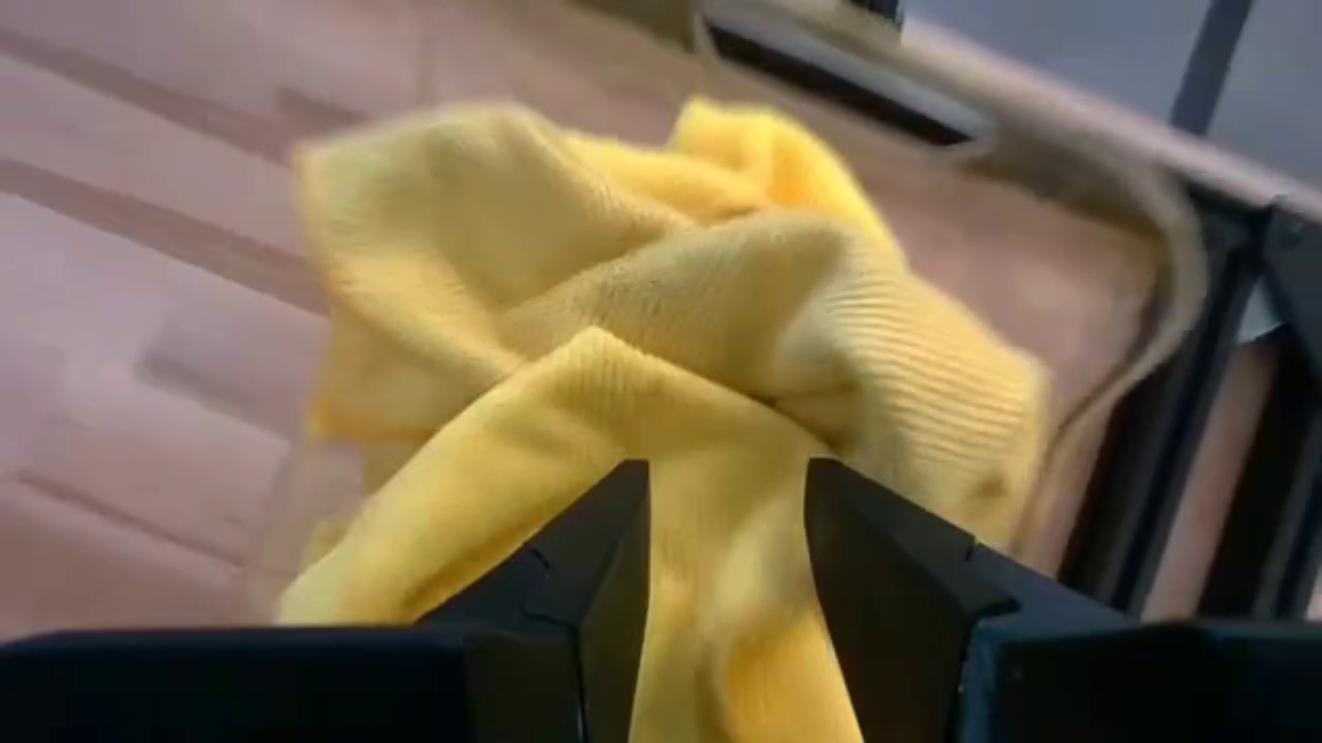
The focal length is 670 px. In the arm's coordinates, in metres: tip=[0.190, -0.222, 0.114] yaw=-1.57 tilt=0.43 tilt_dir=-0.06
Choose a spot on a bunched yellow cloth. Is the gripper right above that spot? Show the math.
Bunched yellow cloth: pixel (682, 353)
Spot straight below the gripper: (716, 468)
Offset right in the image ≈ -0.008 m
Offset up in the image ≈ 0.026 m
Image right, in the arm's axes = (cos(yaw), sin(yaw)) = (cos(-1.57), sin(-1.57)) = (0.001, -1.000)
Image up, in the arm's axes = (-sin(yaw), cos(yaw)) = (1.000, 0.001)
Move = offset right × image right + offset up × image up = -0.008 × (0.001, -1.000) + 0.026 × (1.000, 0.001) = (0.026, 0.008) m
Goal = tip + move = (0.190, -0.222) + (0.026, 0.008) = (0.216, -0.214) m
Length of the move = √(0.026² + 0.008²) = 0.027 m
Lined up (within 0.02 m)? 0.027 ≥ 0.02, so no
